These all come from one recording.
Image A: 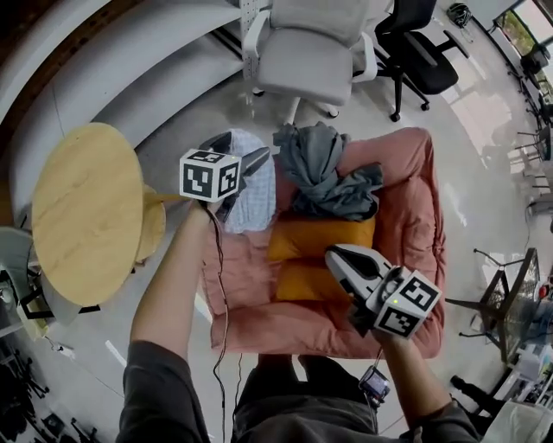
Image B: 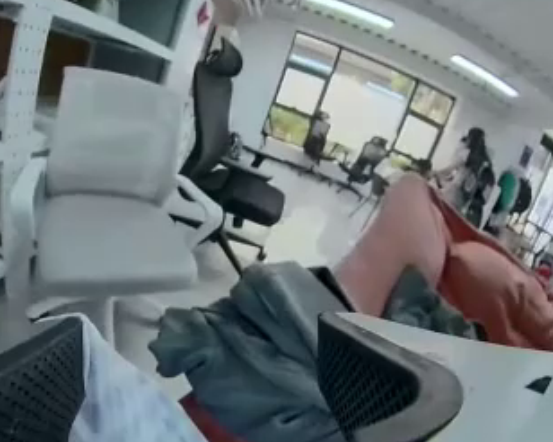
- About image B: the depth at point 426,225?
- 39.9 centimeters
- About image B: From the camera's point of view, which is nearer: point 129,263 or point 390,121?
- point 129,263
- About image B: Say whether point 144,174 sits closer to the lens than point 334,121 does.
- yes
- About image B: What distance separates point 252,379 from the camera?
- 23.8 centimeters
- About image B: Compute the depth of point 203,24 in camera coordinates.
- 154.9 centimeters
